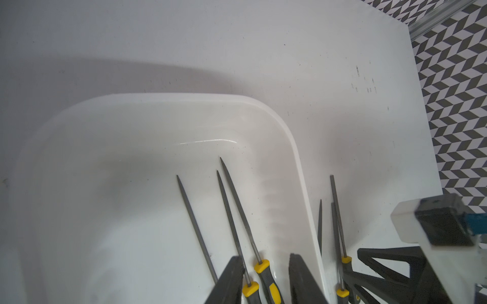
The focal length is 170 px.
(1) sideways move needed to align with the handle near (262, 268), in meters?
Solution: Approximately 0.011 meters to the right.
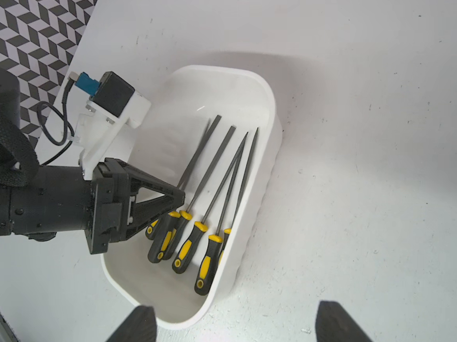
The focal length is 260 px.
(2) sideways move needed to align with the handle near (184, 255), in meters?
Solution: Approximately 0.035 meters to the left.
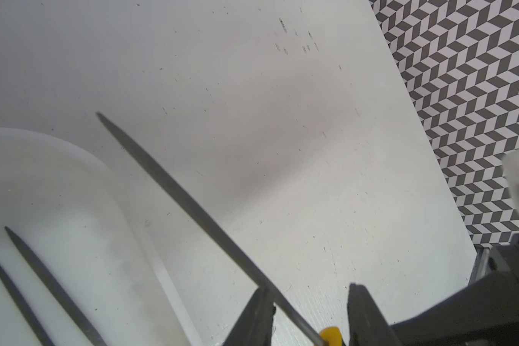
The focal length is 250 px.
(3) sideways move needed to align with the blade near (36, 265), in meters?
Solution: Approximately 0.160 meters to the left.
